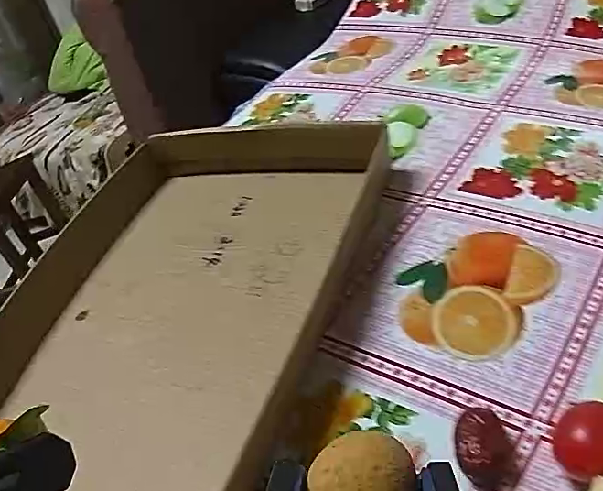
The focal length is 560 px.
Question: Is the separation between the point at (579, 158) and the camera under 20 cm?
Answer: no

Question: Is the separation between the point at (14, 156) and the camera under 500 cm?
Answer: yes

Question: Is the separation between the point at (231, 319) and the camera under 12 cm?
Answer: no

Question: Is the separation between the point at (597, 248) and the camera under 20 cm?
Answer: no

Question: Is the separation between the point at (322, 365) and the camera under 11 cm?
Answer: no

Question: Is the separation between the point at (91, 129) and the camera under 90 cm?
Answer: no

